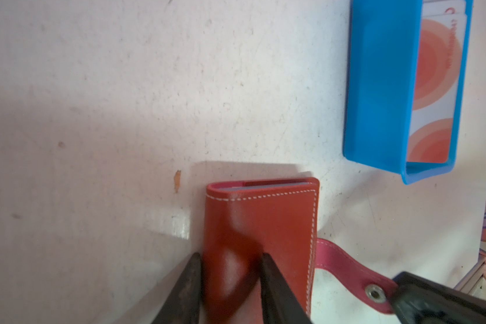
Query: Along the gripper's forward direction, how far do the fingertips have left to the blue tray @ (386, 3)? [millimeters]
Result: Close to 78 mm.
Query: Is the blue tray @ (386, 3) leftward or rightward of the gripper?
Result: Right, as far as I can tell.
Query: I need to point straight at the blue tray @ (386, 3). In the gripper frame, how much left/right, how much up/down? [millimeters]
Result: Move 94 mm to the right and 110 mm up.
